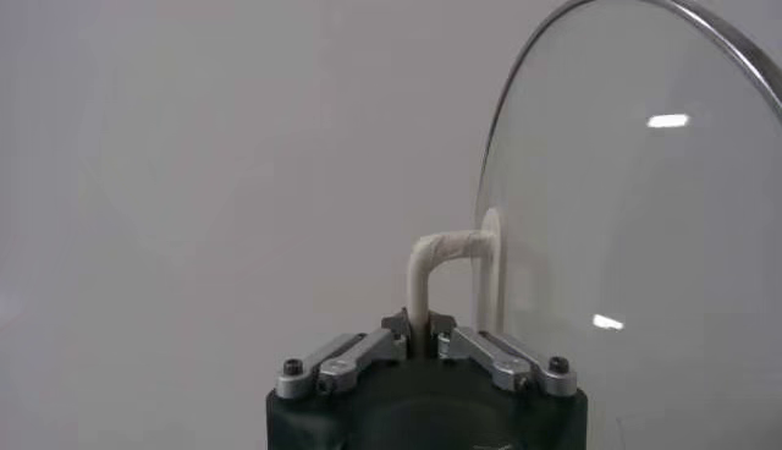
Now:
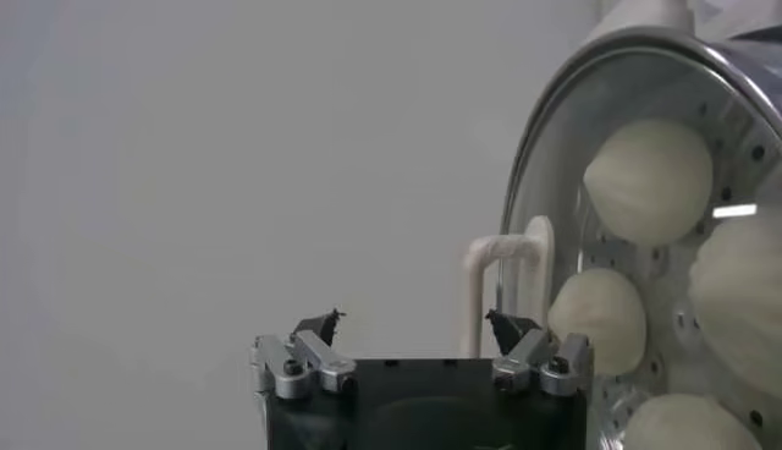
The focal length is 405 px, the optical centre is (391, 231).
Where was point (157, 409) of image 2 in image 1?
[302, 115]
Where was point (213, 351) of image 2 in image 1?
[347, 61]
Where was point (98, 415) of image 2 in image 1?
[257, 122]
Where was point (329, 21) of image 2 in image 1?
out of view
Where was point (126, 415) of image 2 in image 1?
[278, 121]
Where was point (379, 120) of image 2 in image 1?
out of view
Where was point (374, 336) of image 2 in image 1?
[509, 33]
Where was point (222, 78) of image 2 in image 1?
out of view
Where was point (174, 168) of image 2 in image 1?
out of view
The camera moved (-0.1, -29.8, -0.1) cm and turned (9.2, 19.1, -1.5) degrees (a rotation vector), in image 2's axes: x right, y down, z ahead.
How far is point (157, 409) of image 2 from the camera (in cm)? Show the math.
In image 1: (302, 115)
Lens distortion: small
Corrected for the turn = (302, 115) rotated by (-9.2, -19.1, 1.5) degrees = (152, 168)
Disparity in y = 168 - 409 = -241 px
Pixels from centre = 168 - 231 = -63 px
Depth = (focal length × move down - pixels from centre × move ahead) / disparity = (405 × (-29.8) - (-63) × (-0.1)) / (-241) = (-12069 - 6.3) / (-241) = -12075.3 / (-241) = 50.1 cm
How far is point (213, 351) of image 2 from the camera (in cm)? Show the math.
In image 1: (347, 61)
Lens distortion: small
Corrected for the turn = (347, 61) rotated by (-9.2, -19.1, 1.5) degrees = (210, 119)
Disparity in y = 119 - 351 = -232 px
Pixels from centre = 119 - 231 = -112 px
Depth = (focal length × move down - pixels from centre × move ahead) / disparity = (405 × (-29.8) - (-112) × (-0.1)) / (-232) = (-12069 - 11.2) / (-232) = -12080.2 / (-232) = 52.1 cm
